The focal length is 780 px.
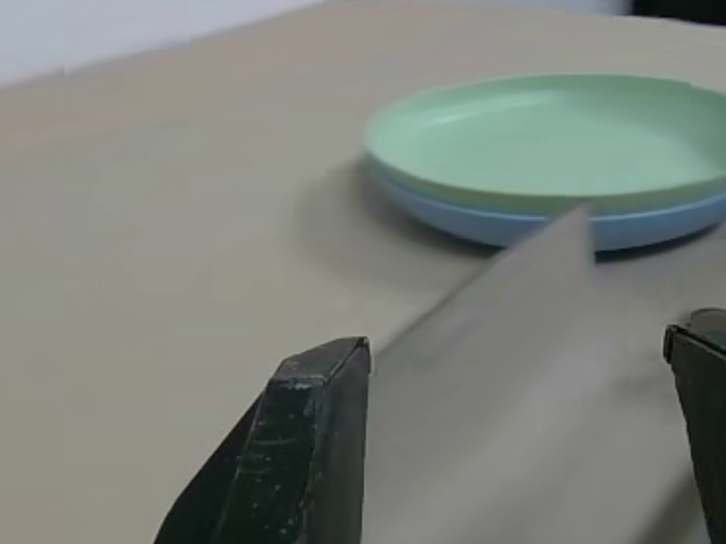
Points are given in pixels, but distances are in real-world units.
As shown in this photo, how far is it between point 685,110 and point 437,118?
139 millimetres

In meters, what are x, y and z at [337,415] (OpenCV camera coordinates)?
(-0.002, 0.015, 0.079)

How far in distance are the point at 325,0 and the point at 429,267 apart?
0.624m

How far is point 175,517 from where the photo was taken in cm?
6.7

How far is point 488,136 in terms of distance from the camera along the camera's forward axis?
42.7cm

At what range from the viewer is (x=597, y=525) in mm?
190

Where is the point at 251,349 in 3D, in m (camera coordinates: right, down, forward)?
(-0.040, 0.028, 0.289)

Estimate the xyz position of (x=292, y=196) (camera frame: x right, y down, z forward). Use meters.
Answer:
(-0.036, -0.039, 0.409)

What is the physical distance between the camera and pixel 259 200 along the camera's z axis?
40.8 centimetres

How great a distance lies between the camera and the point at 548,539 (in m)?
0.188

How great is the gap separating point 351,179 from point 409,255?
96 mm

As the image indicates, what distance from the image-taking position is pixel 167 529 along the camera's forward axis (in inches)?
2.62

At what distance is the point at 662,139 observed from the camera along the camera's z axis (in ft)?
1.344

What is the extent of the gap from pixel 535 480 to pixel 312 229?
19.5 centimetres

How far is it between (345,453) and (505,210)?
237 millimetres

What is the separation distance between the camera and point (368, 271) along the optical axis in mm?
331

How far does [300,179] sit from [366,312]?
0.477 ft

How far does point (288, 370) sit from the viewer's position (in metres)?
0.084
